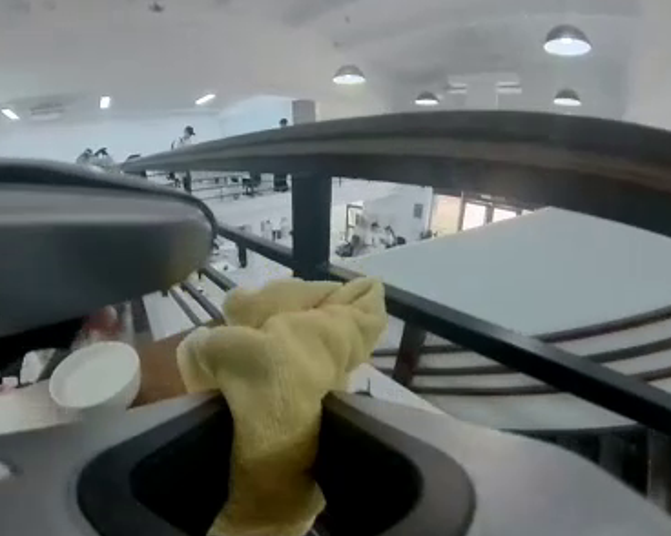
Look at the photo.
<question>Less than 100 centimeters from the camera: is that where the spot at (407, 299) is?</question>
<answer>yep</answer>
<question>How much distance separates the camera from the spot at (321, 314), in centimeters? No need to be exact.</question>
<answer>about 10 centimeters</answer>
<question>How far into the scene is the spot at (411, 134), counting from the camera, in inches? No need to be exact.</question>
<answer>about 11 inches</answer>
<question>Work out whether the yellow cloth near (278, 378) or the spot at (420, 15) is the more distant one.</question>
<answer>the spot at (420, 15)</answer>
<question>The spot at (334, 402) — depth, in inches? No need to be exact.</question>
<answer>about 3 inches</answer>
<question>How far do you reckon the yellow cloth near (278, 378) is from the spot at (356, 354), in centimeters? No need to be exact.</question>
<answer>about 3 centimeters</answer>
